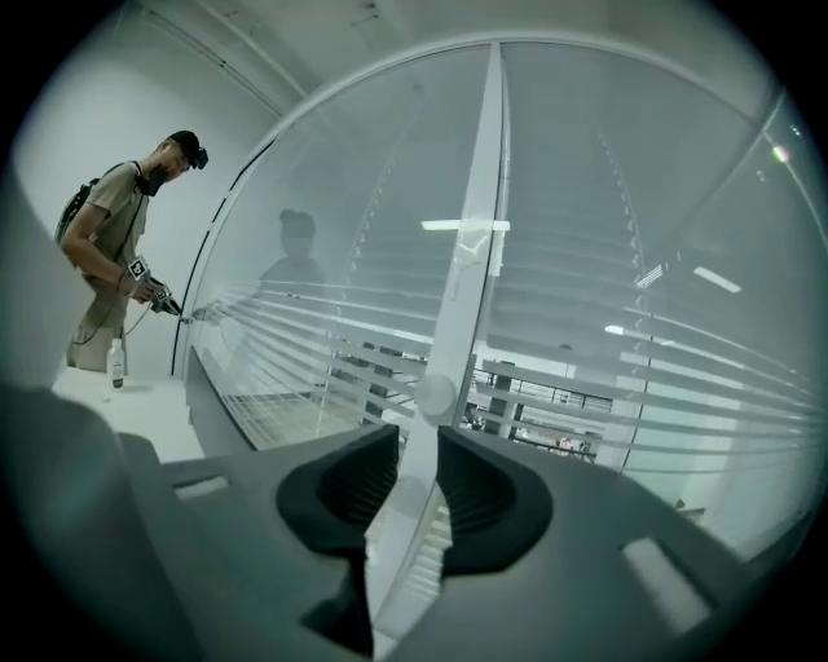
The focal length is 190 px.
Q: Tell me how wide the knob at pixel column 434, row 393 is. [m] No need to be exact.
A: 0.03
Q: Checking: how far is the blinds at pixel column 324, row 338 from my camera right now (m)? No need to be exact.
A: 0.25
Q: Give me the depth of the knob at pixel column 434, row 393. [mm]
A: 148
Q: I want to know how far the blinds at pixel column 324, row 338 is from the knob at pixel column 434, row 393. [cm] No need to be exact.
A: 18
